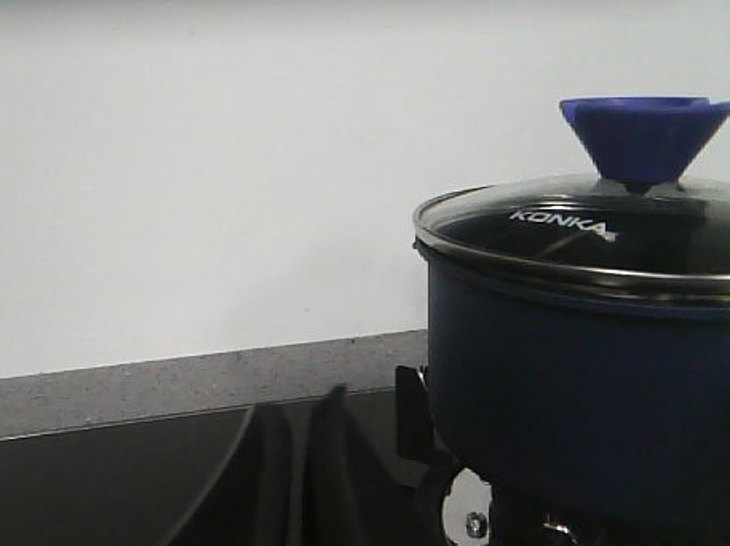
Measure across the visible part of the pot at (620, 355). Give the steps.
True span ≈ 14.2 cm
Edge pixels: (612, 99), (612, 521)
Span in pixels = 521 - 99 = 422 px
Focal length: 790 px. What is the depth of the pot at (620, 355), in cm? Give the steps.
Depth = focal length * true span / span in pixels = 790 * 14.2 / 422 = 26.6 cm
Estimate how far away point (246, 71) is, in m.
0.525
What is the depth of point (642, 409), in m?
0.246
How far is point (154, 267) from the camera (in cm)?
55.0
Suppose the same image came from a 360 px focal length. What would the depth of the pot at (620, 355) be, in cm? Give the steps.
Depth = focal length * true span / span in pixels = 360 * 14.2 / 422 = 12.1 cm
